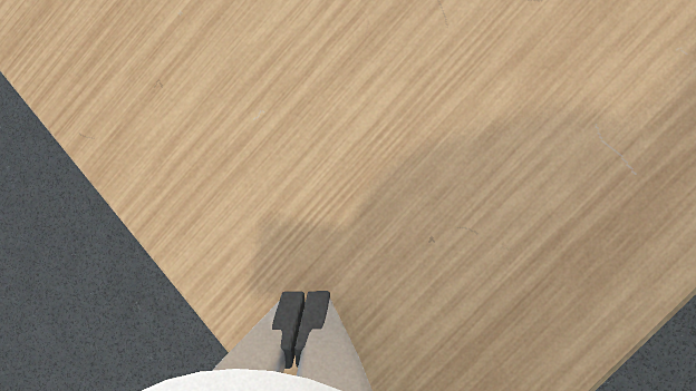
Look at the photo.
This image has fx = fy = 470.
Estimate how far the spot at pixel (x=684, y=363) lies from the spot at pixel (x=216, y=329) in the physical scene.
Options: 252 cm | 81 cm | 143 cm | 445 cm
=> 81 cm
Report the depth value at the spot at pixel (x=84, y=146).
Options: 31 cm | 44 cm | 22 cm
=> 22 cm
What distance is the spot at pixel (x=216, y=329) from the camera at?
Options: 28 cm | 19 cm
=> 19 cm
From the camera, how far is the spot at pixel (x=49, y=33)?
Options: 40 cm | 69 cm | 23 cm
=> 23 cm
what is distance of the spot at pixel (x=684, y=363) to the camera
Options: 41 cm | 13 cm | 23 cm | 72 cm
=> 72 cm
